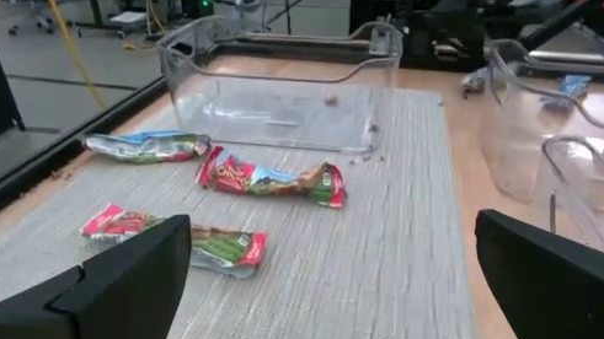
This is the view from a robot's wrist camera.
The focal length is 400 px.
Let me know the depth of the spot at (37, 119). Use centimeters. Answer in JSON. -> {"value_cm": 257.0}
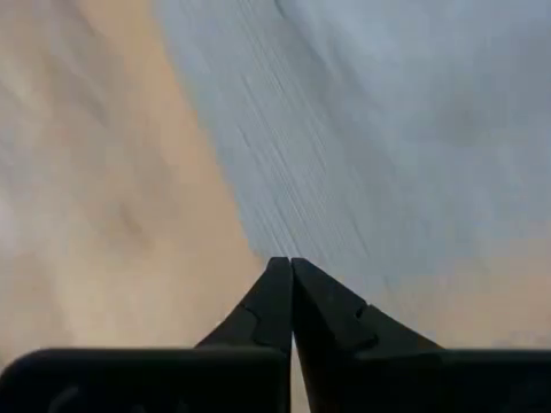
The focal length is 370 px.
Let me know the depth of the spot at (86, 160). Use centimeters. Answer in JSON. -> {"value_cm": 24.2}
